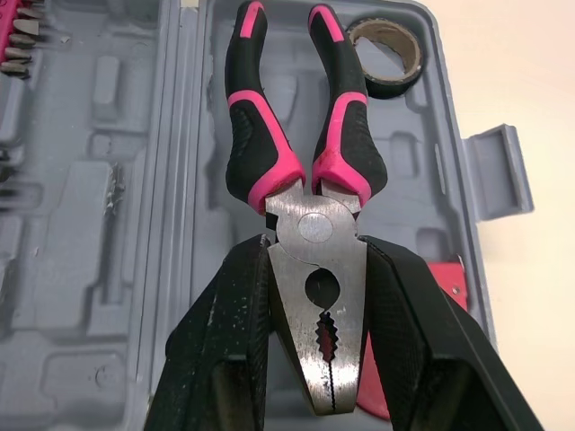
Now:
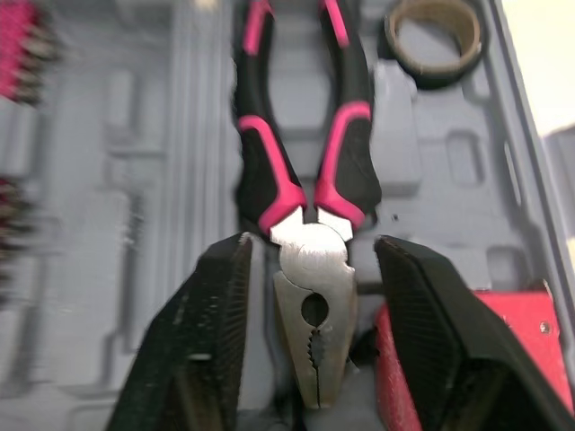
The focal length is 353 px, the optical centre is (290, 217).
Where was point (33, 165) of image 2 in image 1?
[19, 134]
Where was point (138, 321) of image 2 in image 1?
[117, 275]
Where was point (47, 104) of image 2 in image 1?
[34, 80]
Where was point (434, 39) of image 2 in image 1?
[384, 55]
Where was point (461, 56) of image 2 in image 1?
[405, 72]
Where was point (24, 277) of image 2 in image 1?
[7, 234]
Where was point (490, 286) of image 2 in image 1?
hidden
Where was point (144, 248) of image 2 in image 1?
[124, 213]
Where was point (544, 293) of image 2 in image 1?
[458, 264]
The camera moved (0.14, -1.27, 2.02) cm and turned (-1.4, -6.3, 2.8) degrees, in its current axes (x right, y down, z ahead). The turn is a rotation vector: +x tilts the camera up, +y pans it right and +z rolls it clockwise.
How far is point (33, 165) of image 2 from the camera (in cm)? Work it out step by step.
Match in image 1: (19, 134)
Lens distortion: small
Corrected for the turn = (19, 134) rotated by (1.4, 6.3, -2.8) degrees = (71, 143)
Disparity in x = 71 − 33 = 38 px
Pixels from centre = 71 − 290 = -219 px
Depth = (focal length × move right − pixels from centre × move ahead) / disparity = (353 × 0.14 − (-219) × 2.02) / 38 = (49.42 − (-442.38)) / 38 = 491.8 / 38 = 12.9 cm
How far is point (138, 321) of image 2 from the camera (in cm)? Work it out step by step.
Match in image 1: (117, 275)
Lens distortion: small
Corrected for the turn = (117, 275) rotated by (1.4, 6.3, -2.8) degrees = (166, 271)
Disparity in y = 271 − 321 = -50 px
Pixels from centre = 271 − 217 = 54 px
Depth = (focal length × move down − pixels from centre × move ahead) / disparity = (353 × (-1.27) − 54 × 2.02) / (-50) = (-448.31 − 109.08) / (-50) = -557.39 / (-50) = 11.1 cm
